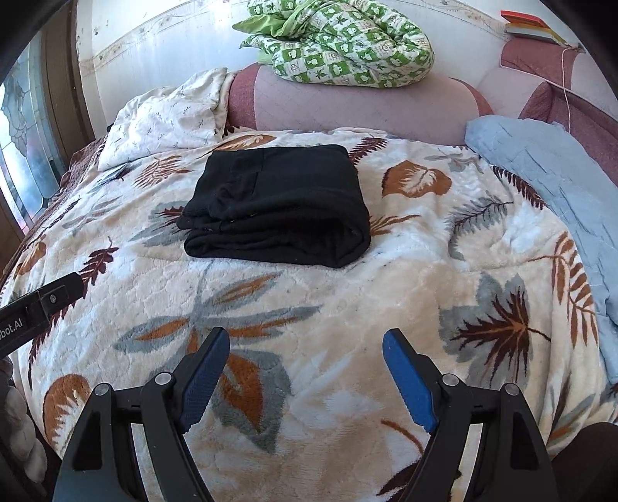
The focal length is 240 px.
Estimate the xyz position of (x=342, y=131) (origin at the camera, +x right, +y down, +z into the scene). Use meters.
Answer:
(0.090, -0.326, 0.506)

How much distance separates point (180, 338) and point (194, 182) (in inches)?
11.07

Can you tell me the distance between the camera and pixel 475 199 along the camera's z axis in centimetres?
29.3

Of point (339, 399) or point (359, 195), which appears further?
point (359, 195)

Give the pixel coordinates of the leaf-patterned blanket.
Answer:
(347, 309)

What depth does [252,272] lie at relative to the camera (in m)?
0.204

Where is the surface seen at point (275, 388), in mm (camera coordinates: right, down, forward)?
(-19, 76, 134)

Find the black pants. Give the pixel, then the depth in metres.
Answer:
[278, 204], 0.181 metres

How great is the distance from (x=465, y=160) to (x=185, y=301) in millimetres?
582

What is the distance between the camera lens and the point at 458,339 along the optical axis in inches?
5.87

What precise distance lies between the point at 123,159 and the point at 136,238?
0.410m

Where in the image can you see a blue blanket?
(548, 170)

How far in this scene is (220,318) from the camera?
17.1 centimetres

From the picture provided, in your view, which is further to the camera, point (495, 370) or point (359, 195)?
point (359, 195)

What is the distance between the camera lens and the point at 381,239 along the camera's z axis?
0.197m

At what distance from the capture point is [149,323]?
165 millimetres

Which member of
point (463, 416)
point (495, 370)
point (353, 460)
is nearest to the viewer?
point (463, 416)

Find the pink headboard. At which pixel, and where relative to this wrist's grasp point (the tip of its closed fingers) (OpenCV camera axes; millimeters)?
(363,104), offset (142, -439, 347)

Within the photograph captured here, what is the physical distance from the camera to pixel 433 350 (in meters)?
0.143

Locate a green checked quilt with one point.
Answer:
[340,42]

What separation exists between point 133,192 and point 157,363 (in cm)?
35.7

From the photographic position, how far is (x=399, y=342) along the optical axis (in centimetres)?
9.6
